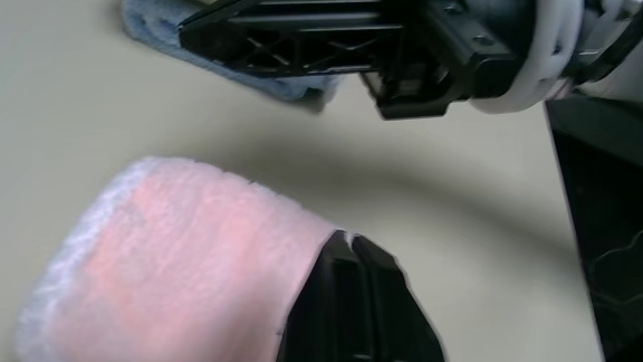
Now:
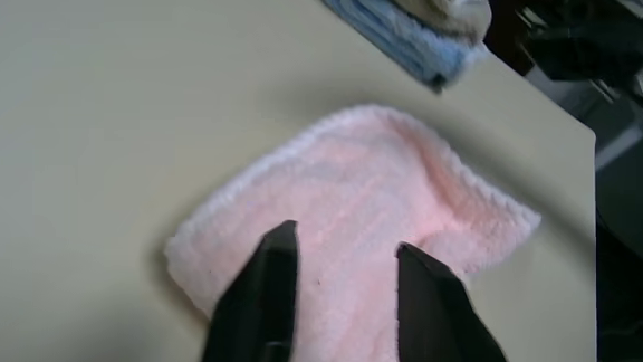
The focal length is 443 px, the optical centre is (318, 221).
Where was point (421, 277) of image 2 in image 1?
on the gripper
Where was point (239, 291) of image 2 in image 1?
on the gripper
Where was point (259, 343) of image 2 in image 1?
on the gripper
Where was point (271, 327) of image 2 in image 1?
on the gripper
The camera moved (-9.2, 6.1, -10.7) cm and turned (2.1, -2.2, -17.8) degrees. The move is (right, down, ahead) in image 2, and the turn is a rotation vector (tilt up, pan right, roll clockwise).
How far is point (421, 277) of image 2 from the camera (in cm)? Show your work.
In image 1: it moves with the camera, so can't triangulate
Depth ≈ 11.1 cm
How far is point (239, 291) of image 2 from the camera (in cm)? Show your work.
In image 1: it moves with the camera, so can't triangulate
Depth ≈ 9.3 cm
